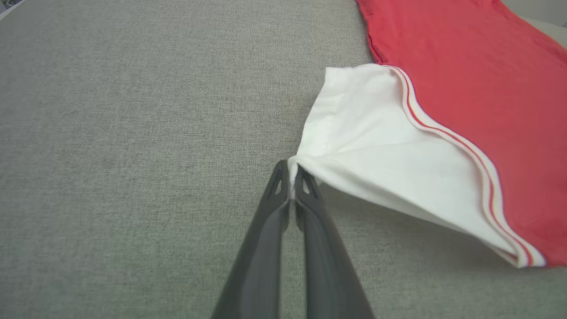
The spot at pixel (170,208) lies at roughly 4.9 inches from the camera.
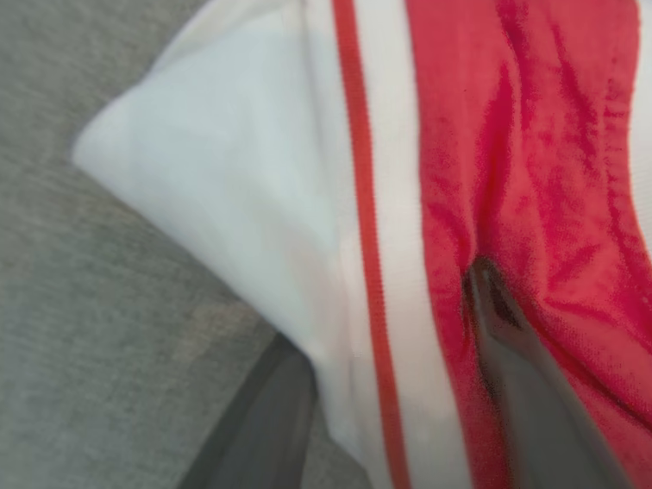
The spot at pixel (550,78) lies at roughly 3.2 inches from the camera.
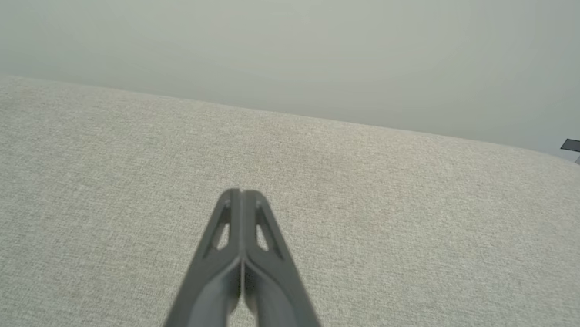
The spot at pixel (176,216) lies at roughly 11.1 inches from the camera.
